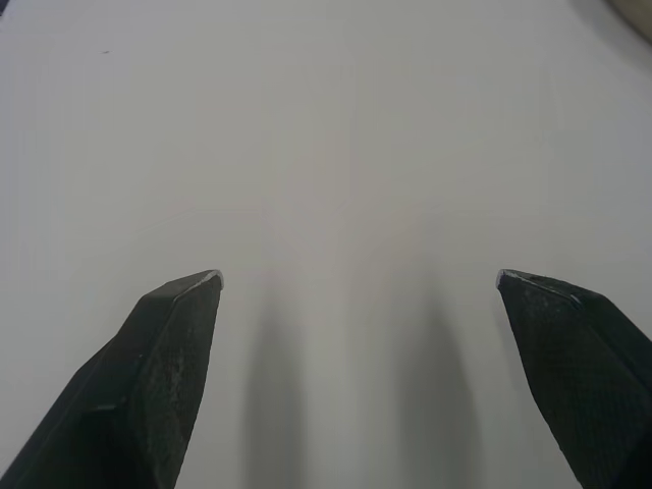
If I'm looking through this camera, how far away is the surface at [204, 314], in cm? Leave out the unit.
8.8
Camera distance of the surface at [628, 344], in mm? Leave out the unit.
63
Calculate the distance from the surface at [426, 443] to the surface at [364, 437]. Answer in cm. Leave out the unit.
1.7
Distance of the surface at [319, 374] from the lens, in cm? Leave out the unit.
12.4
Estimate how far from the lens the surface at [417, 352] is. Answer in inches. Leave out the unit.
4.9
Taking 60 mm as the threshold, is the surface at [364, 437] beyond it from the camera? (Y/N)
Y
